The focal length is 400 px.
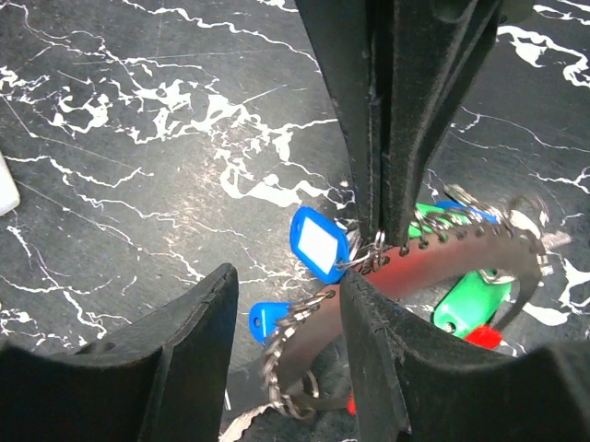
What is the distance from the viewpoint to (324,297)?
0.498ft

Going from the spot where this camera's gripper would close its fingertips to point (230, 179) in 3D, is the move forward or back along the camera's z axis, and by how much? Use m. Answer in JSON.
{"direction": "forward", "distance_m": 0.094}

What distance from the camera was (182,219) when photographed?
0.786ft

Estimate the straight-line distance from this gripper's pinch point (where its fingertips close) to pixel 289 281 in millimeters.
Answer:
75

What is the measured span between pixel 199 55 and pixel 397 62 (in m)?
0.212

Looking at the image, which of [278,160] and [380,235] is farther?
[278,160]

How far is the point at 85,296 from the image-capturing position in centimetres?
23.3

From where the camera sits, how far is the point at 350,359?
115mm

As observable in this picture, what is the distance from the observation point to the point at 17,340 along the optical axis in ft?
0.756

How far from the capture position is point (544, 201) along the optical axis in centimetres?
21.9

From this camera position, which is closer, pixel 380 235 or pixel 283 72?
pixel 380 235

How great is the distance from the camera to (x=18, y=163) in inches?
10.37

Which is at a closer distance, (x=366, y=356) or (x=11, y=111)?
(x=366, y=356)

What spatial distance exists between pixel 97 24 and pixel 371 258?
27.5cm

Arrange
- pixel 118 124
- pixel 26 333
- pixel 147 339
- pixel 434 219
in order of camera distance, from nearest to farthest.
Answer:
pixel 147 339 < pixel 434 219 < pixel 26 333 < pixel 118 124

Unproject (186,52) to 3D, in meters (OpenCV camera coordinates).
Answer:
(-0.074, -0.115, 0.272)

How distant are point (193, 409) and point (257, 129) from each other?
0.194m

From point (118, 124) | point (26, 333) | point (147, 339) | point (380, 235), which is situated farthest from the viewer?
point (118, 124)

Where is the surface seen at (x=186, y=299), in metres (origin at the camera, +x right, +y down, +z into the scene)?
(-0.028, 0.021, 0.104)

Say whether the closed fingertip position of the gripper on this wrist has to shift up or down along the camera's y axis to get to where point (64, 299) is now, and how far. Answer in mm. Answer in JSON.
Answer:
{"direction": "down", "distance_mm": 28}

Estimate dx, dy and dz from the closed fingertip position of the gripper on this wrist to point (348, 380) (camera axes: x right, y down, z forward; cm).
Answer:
(3.1, 6.4, 5.6)

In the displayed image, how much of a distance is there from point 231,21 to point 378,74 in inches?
8.33

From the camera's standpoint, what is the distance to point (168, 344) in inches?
2.90

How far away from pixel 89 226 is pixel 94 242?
0.038ft

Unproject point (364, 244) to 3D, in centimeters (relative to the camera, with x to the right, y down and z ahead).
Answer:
(2.4, 0.8, 13.8)

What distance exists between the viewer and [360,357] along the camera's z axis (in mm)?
99

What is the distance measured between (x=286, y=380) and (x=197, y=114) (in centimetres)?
17.4
